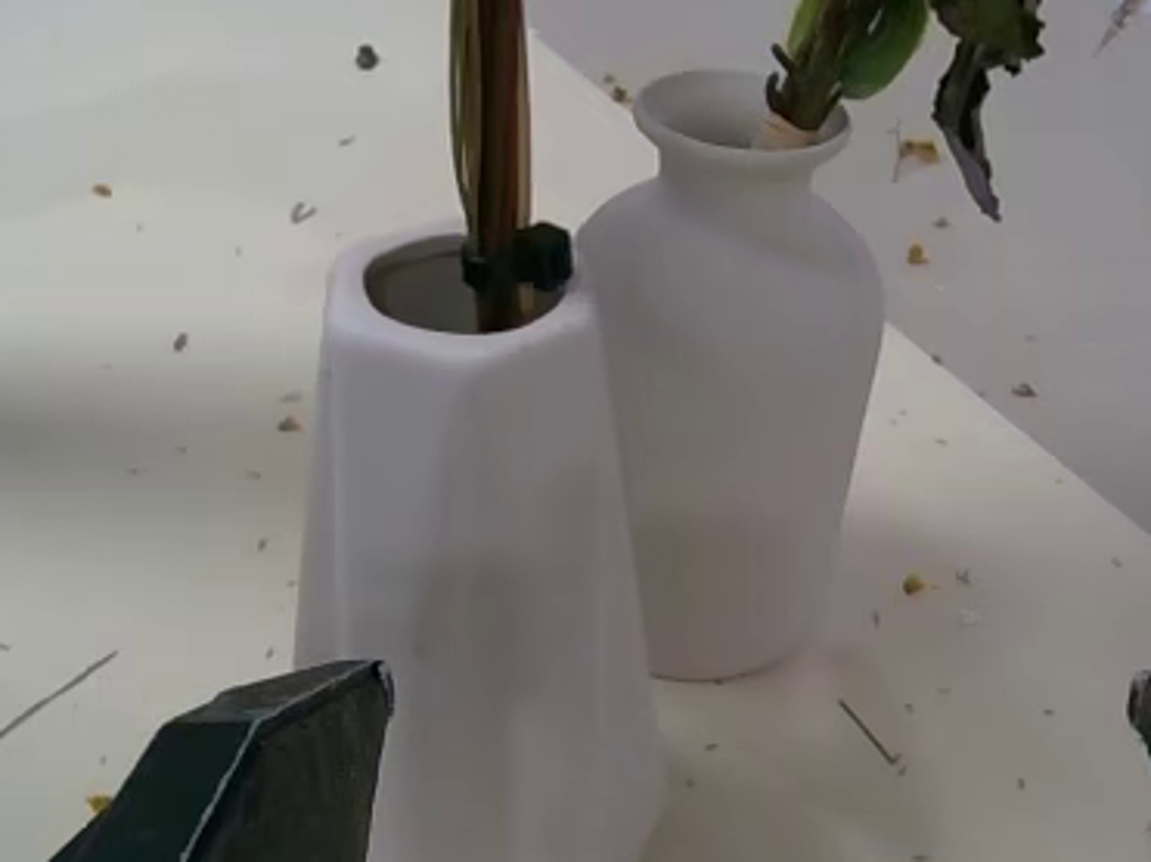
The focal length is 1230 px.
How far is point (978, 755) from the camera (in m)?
0.31
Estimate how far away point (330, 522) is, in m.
0.19
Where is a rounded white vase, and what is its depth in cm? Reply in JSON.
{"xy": [746, 426], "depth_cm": 26.9}
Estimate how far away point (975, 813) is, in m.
0.30
